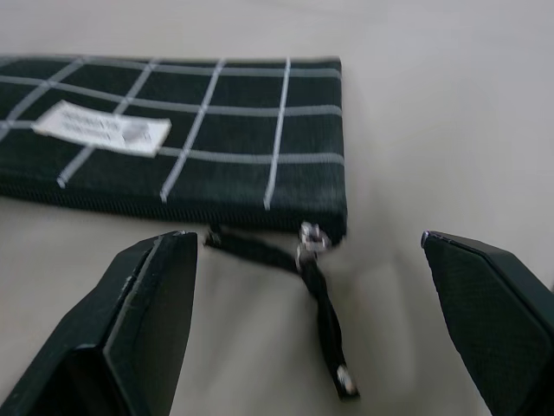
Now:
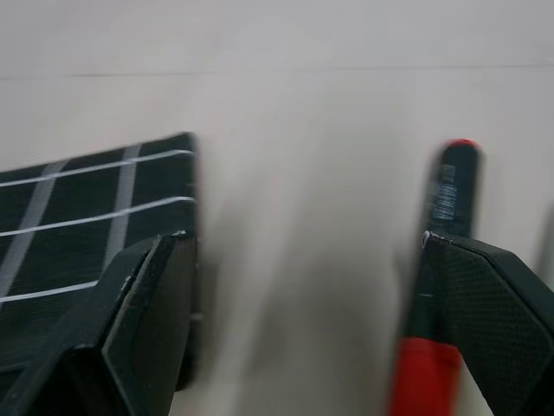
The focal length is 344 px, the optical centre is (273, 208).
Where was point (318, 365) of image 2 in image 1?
hidden
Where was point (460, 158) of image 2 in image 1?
out of view
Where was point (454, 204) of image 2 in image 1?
out of view
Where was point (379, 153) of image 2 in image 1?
[539, 129]
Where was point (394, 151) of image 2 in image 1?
out of view
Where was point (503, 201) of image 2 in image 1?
out of view
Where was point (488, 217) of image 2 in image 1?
out of view
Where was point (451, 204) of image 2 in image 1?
out of view
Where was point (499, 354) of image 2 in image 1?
on the gripper
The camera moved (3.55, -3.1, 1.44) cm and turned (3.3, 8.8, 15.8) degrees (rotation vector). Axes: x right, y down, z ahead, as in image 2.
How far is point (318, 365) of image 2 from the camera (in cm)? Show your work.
In image 1: hidden, so can't triangulate
Depth by eye ≈ 11.2 cm
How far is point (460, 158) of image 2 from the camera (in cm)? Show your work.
In image 1: out of view, so can't triangulate
Depth by eye ≈ 15.0 cm
